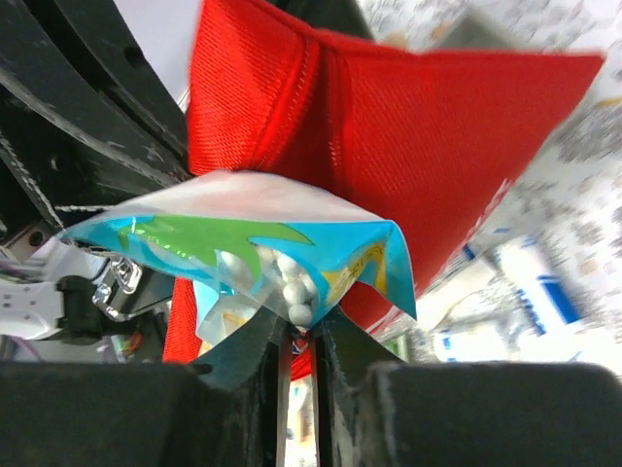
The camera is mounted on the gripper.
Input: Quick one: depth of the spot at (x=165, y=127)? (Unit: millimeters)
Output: Its depth is about 140 millimeters.
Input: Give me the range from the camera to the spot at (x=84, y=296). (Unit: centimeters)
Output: The depth is 56.2 centimeters.
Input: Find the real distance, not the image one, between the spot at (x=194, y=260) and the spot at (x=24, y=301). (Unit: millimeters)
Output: roughly 515 millimeters
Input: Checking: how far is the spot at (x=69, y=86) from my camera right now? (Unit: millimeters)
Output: About 124 millimeters from the camera.
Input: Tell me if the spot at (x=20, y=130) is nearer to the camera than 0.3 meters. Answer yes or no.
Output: Yes.
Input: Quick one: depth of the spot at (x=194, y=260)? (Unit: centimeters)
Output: Around 9.9 centimeters.
